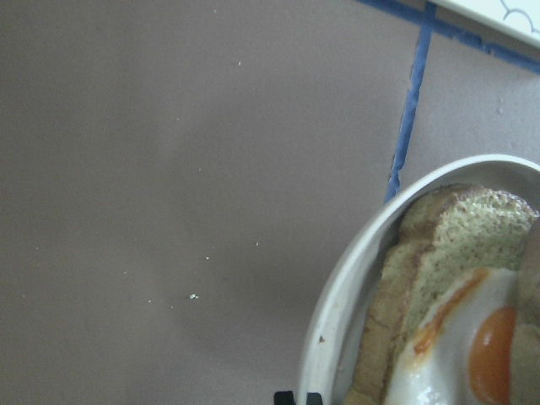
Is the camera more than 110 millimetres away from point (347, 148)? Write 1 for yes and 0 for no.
1
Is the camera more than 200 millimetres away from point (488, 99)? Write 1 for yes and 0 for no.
1
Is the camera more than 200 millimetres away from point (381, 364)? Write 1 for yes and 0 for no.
0
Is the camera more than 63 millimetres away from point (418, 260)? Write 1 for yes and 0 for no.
1
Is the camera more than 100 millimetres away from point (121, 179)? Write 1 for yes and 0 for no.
1
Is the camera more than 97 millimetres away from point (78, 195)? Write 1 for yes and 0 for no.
1
